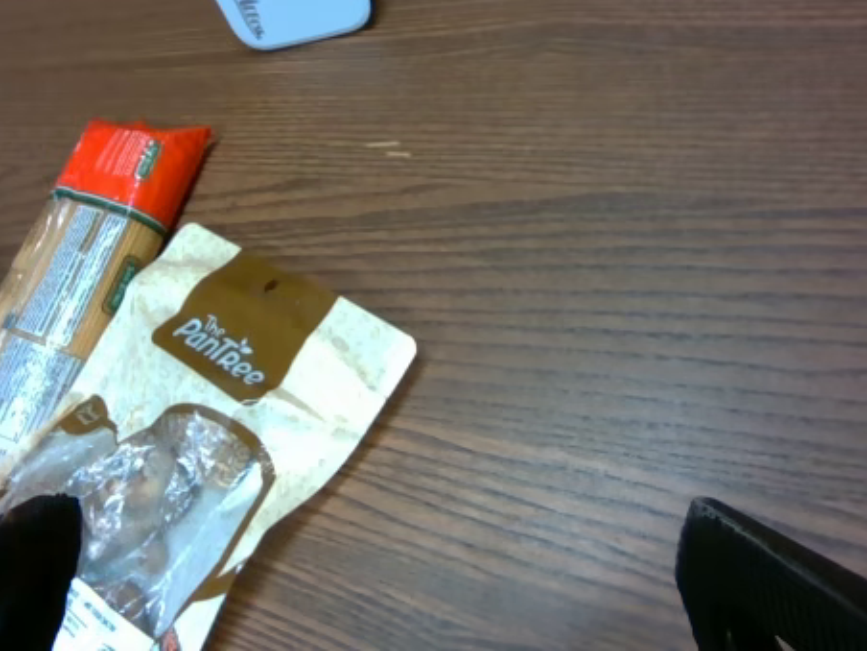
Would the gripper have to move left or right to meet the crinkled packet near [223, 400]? Left.
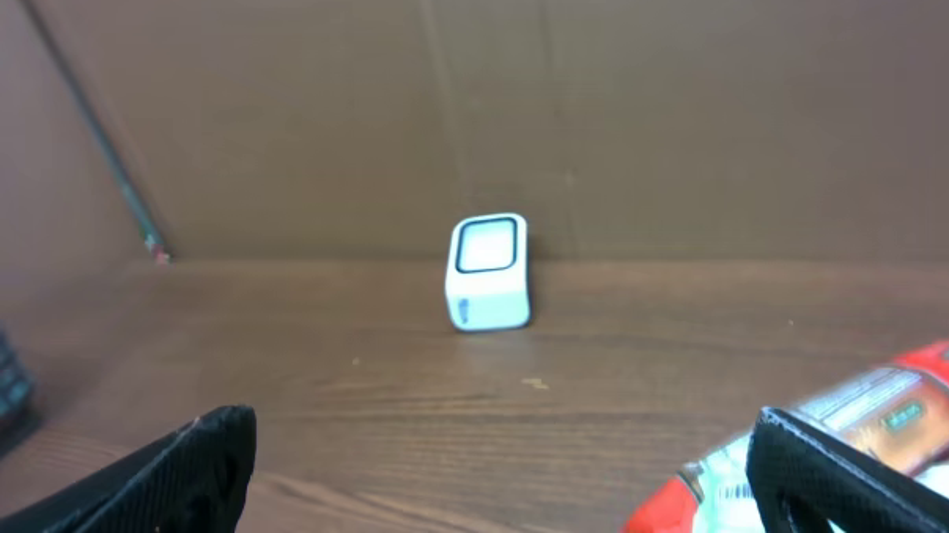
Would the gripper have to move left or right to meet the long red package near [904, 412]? Right.
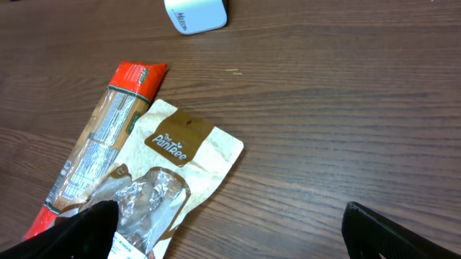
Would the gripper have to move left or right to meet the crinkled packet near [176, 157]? Left.
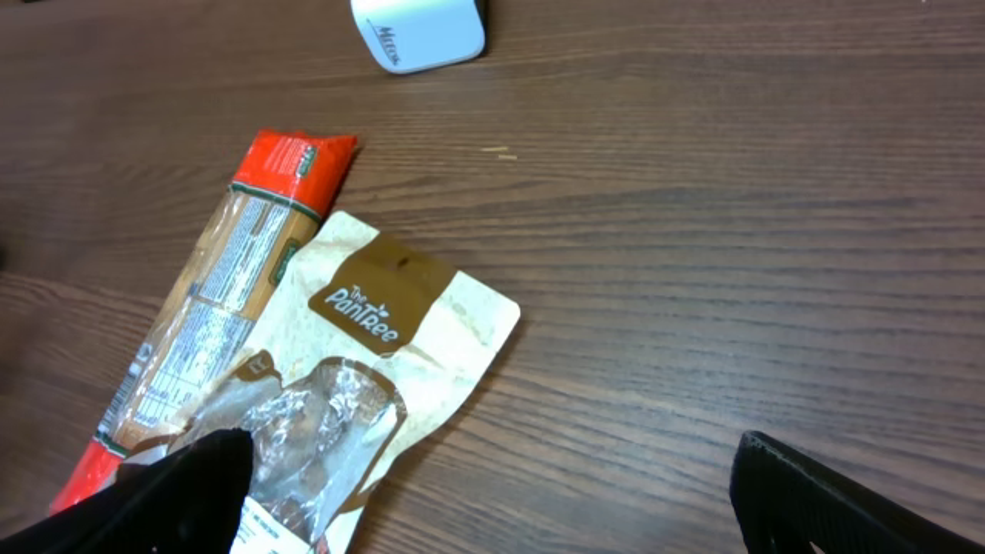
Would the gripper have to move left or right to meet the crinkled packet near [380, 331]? Left.
